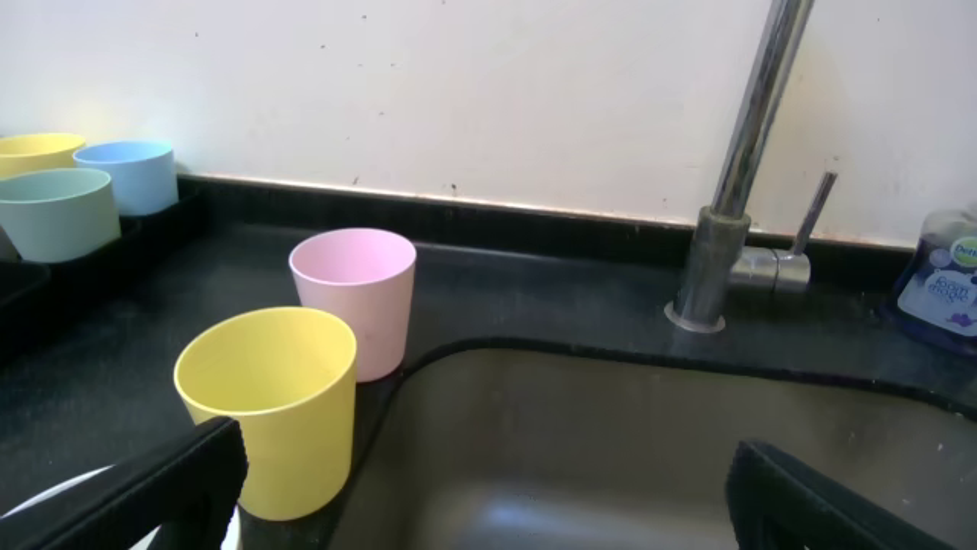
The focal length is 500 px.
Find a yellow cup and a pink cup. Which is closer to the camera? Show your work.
Yellow cup: at (266, 373), depth: about 26.7 cm
Pink cup: at (351, 265), depth: about 34.4 cm
Comparison: 26.7 < 34.4
Closer to the camera: yellow cup
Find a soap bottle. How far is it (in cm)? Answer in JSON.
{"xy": [931, 306], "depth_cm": 41.7}
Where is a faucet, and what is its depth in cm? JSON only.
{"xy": [724, 265], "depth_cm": 38.2}
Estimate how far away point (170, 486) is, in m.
0.075
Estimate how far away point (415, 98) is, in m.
0.477
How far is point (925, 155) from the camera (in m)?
0.447
